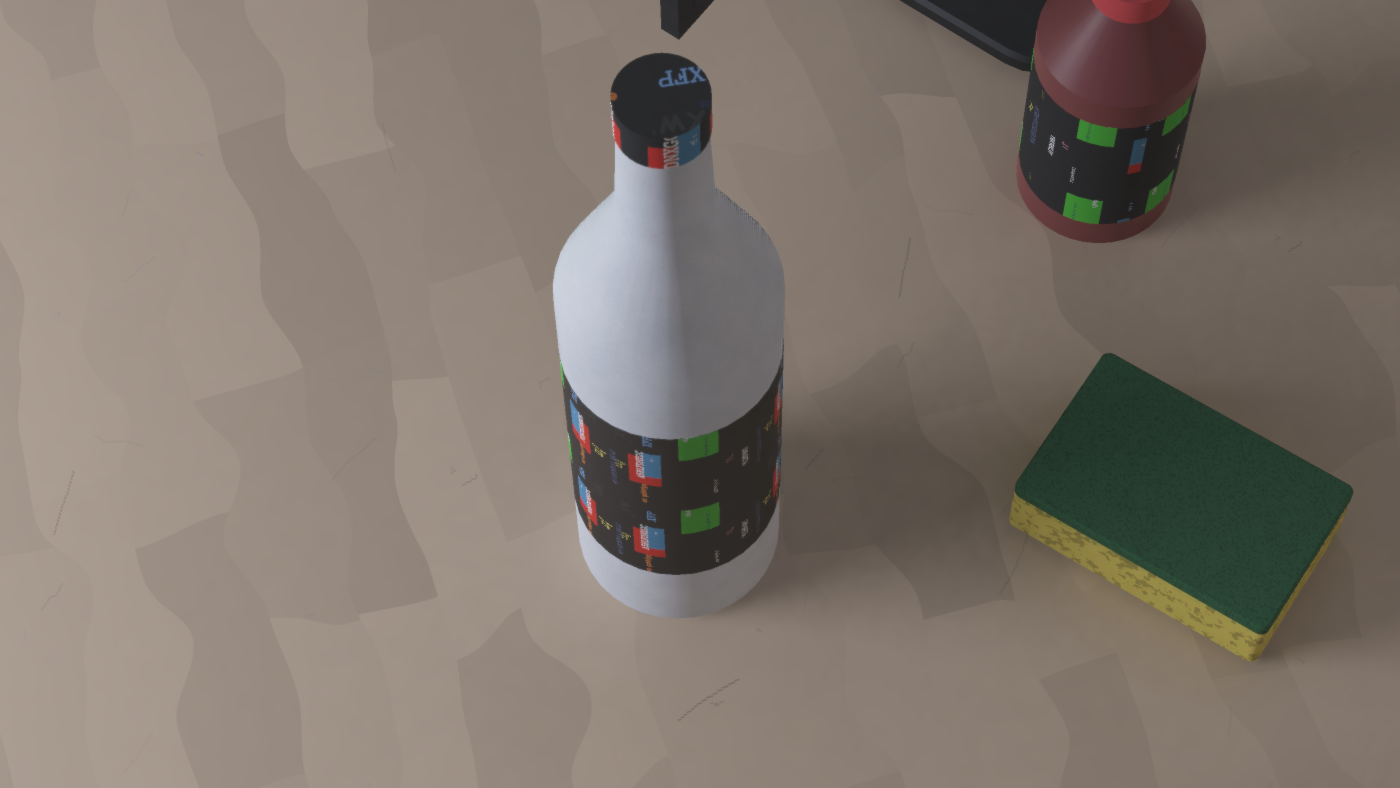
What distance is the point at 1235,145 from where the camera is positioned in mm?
1271

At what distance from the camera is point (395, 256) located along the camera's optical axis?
1.252 metres

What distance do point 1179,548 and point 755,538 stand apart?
0.510 ft

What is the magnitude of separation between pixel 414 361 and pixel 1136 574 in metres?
0.291

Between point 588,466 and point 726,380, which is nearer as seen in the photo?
point 726,380

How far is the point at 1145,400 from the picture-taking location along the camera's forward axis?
1182 mm

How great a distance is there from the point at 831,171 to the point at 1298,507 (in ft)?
0.781

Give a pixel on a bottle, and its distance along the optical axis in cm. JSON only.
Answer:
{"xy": [671, 361], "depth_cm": 100.6}

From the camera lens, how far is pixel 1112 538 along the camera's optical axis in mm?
1156

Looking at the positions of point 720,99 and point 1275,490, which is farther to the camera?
point 720,99

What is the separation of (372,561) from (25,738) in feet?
0.469

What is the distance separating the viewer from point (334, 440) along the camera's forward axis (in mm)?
1214

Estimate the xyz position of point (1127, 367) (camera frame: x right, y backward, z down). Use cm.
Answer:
(16.1, -118.9, -1.0)

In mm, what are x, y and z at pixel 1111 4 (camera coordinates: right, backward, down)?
(148, -1137, -140)

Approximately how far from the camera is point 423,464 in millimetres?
1209

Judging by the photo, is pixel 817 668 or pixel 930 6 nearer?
pixel 817 668

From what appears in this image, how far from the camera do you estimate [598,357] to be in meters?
1.014

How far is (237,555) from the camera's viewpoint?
1193mm
